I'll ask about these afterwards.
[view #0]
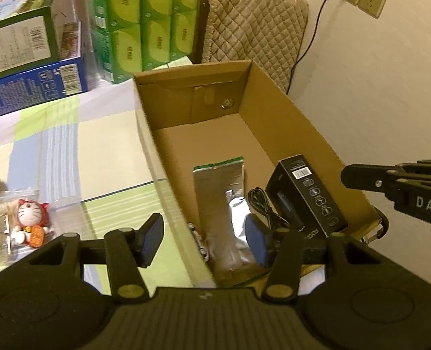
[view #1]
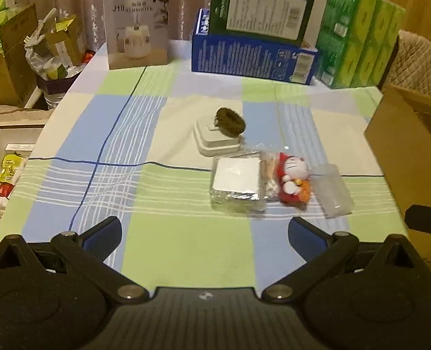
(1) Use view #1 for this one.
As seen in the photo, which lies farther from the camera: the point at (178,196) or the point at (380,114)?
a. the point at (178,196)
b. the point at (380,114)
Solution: b
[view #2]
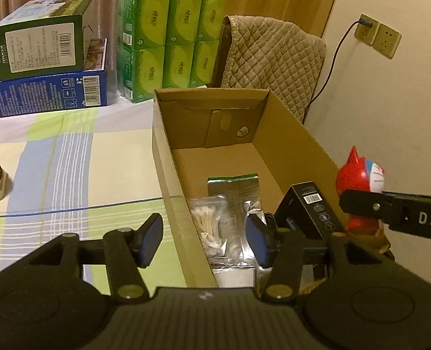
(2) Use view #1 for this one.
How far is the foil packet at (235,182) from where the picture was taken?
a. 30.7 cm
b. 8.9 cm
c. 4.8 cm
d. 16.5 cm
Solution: a
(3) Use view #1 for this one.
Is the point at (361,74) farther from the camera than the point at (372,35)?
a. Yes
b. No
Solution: a
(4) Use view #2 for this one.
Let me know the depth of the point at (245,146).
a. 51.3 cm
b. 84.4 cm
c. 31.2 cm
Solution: a
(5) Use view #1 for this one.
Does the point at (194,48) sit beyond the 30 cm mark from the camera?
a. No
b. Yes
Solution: b
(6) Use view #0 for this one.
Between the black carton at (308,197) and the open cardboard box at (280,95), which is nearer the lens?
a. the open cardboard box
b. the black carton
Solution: b
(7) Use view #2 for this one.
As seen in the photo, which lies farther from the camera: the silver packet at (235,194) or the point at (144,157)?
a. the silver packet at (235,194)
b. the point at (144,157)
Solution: b
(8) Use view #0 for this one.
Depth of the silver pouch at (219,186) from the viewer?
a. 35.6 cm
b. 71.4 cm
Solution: a
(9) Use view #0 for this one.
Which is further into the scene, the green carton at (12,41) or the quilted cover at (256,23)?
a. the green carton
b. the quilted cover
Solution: b
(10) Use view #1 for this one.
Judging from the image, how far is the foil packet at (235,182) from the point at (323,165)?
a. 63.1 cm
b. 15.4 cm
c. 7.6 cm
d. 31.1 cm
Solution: b
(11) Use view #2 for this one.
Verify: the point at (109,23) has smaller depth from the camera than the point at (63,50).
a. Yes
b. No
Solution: b
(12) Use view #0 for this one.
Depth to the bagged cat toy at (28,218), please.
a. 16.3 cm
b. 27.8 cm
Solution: b
